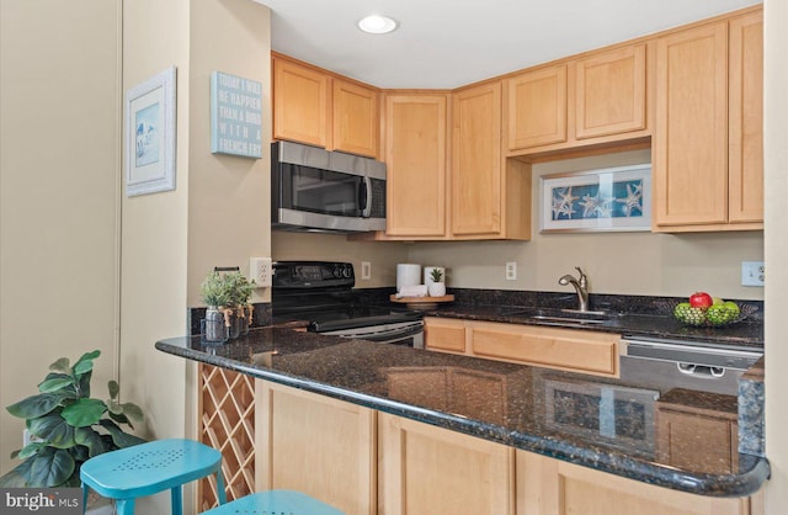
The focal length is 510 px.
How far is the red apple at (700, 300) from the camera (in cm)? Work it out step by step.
Edge pixels: (688, 300), (713, 300)
Actual size ≈ 12.1 cm
Apparent size = 713 − 688 = 25 px
Depth = focal length × actual size / apparent size = 510 × 12.1 / 25 = 246.8 cm
